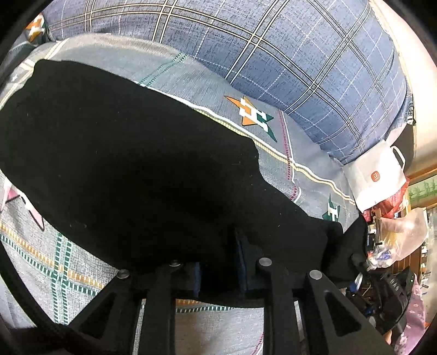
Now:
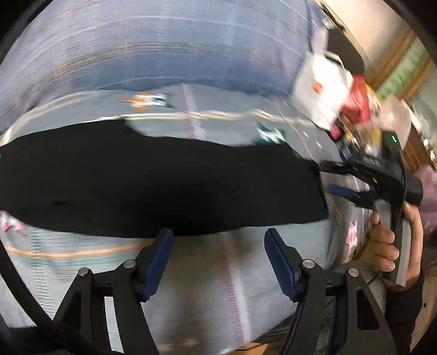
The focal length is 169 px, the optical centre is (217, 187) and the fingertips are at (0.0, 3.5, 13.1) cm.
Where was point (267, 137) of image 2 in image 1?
[330, 211]
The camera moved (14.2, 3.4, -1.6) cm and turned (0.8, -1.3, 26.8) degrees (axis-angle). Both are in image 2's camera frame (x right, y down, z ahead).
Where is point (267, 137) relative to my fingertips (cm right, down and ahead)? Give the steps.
Same point in image 1: (330, 211)
Lens distortion: too large to triangulate
Estimated depth ≈ 28.7 cm
Right of the camera ≈ 9.0 cm
Down from the camera ≈ -9.0 cm
Offset = (right, down, depth) − fingertips = (9.0, -9.0, 28.7) − (0.0, 3.5, 13.1) = (9.0, -12.5, 15.6) cm
If I closed now, would that point be between the fingertips? no
